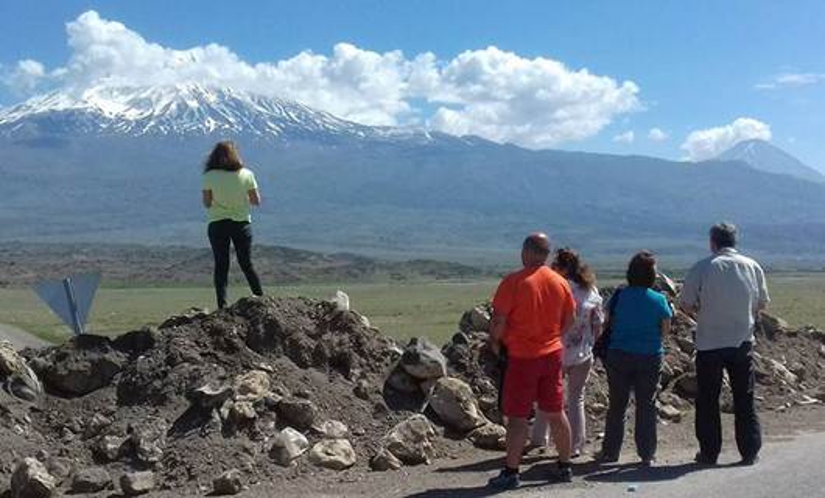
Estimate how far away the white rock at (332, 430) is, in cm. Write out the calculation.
Opposite edges: (315, 429), (349, 430)
True size ≈ 28.9 cm
Size in pixels = √((349 - 315)² + (430 - 429)²) = 34 px
Focal length ≈ 1120 px
Distance from the camera = focal length · true size / size in pixels = 1120 · 28.9 / 34 = 952.0 cm
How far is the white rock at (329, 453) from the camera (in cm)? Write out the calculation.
Opposite edges: (309, 453), (356, 453)
True size ≈ 38.6 cm
Size in pixels = 356 - 309 = 47 px
Distance from the camera = focal length · true size / size in pixels = 1120 · 38.6 / 47 = 919.8 cm
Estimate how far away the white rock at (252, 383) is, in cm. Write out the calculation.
Opposite edges: (232, 385), (271, 385)
True size ≈ 32.7 cm
Size in pixels = 271 - 232 = 39 px
Distance from the camera = focal length · true size / size in pixels = 1120 · 32.7 / 39 = 939.1 cm
